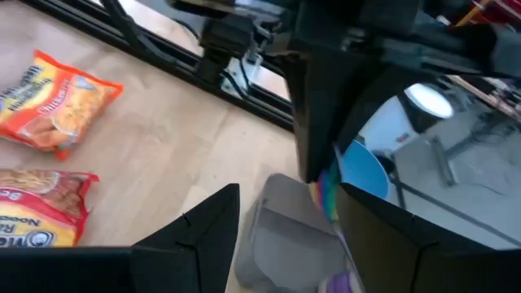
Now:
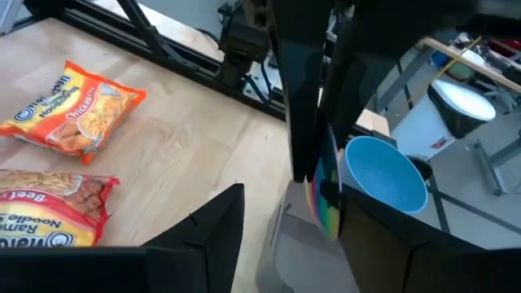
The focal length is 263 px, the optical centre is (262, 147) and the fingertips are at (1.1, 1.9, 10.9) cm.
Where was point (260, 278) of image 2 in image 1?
[239, 270]
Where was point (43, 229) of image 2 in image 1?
[22, 228]
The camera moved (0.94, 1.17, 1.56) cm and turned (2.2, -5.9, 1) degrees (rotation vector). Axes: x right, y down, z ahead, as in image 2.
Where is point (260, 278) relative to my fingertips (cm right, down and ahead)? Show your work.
In image 1: (239, 270)
Lens distortion: small
With the camera's turn undone = (239, 270) rotated by (-2.2, 5.9, -1) degrees = (268, 282)
Shift in x = 268 - 260 = 8 px, too small to triangulate
Depth: about 30.7 cm
Right of the camera: about -0.1 cm
Down from the camera: about 15.4 cm
Offset = (right, down, depth) - fingertips = (-0.1, 15.4, 30.7) - (1.1, 1.9, 10.9) = (-1.2, 13.5, 19.8) cm
Between the fingers? no
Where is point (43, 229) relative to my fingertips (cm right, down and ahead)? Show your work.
In image 1: (22, 228)
Lens distortion: small
With the camera's turn undone = (22, 228) rotated by (-2.2, 5.9, -1) degrees = (66, 236)
Shift in x = 66 - 43 = 23 px
Pixels from centre = 66 - 262 = -196 px
Depth = (focal length * move right - pixels from centre * move ahead) / shift = (263 * 0.94 - (-196) * 1.56) / 23 = (247.22 - (-305.76)) / 23 = 552.98 / 23 = 24.0 cm
Right of the camera: about -20.2 cm
Down from the camera: about 7.6 cm
Offset = (right, down, depth) - fingertips = (-20.2, 7.6, 24.0) - (1.1, 1.9, 10.9) = (-21.3, 5.7, 13.1) cm
Between the fingers? no
